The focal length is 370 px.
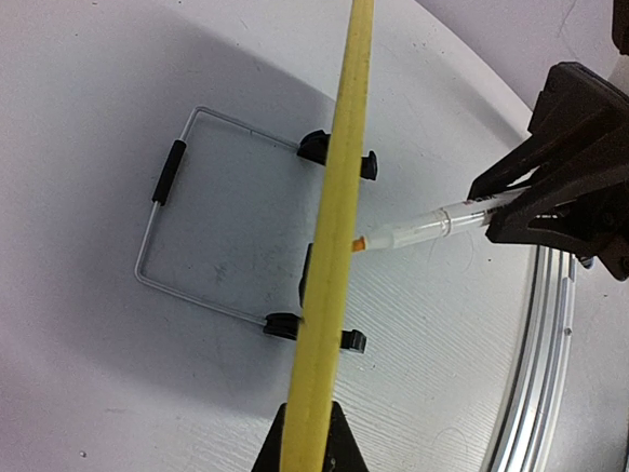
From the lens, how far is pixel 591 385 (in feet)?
1.34

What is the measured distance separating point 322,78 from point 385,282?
225mm

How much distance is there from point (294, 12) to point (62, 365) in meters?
0.44

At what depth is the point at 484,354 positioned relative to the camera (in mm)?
341

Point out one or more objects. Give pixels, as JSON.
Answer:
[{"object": "bent wire stand", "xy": [169, 174]}]

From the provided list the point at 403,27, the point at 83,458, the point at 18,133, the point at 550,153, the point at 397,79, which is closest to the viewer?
the point at 550,153

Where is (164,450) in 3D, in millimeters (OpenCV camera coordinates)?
(-97, 141, 199)

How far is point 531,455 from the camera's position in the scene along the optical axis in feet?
1.03

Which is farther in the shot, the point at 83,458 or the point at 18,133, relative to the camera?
the point at 18,133

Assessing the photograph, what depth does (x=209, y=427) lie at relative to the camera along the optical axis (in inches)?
8.55

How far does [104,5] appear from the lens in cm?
28.9

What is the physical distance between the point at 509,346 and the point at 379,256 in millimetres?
196

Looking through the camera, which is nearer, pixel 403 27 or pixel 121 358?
pixel 121 358

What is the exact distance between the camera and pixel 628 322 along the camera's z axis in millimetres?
534

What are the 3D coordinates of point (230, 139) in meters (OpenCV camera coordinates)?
(-0.071, -0.081, 0.299)

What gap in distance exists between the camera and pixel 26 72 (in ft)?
0.77

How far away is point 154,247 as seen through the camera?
0.795ft

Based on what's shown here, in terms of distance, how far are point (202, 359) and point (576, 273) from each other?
0.53 metres
